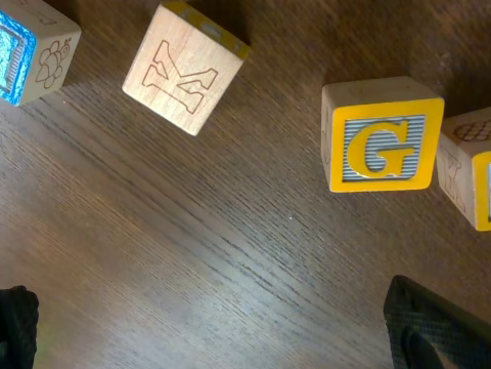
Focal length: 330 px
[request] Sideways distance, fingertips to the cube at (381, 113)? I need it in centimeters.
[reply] 5.6 cm right.
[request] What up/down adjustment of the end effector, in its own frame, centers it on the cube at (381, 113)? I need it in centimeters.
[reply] 4.8 cm up.
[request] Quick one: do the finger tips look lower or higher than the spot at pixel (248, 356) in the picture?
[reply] Higher.
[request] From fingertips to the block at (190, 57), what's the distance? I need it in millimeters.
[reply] Around 74 mm.
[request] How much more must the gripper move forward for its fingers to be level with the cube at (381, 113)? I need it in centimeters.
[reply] Around 2.9 cm.
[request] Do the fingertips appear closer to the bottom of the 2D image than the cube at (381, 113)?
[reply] Yes.
